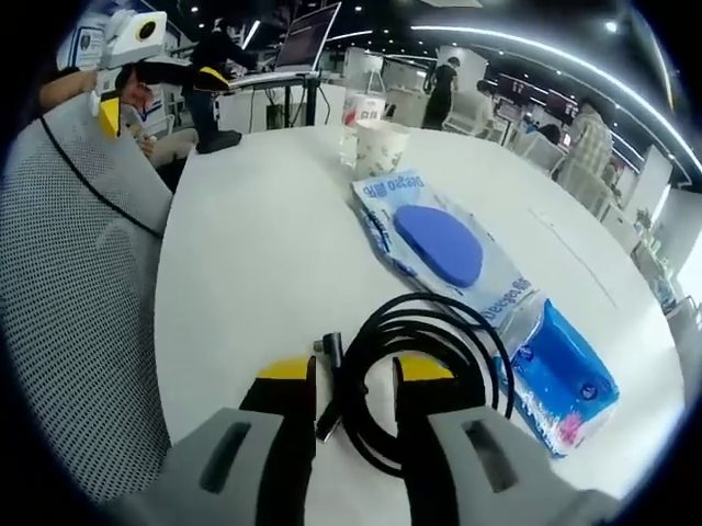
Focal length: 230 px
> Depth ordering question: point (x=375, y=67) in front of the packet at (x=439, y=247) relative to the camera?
No
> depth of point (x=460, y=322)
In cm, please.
15.8 centimetres
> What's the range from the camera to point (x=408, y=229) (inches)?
8.8 inches
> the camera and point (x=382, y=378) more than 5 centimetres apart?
Yes
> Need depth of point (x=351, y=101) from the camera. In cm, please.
27.2 centimetres
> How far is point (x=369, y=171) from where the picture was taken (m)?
0.288 metres
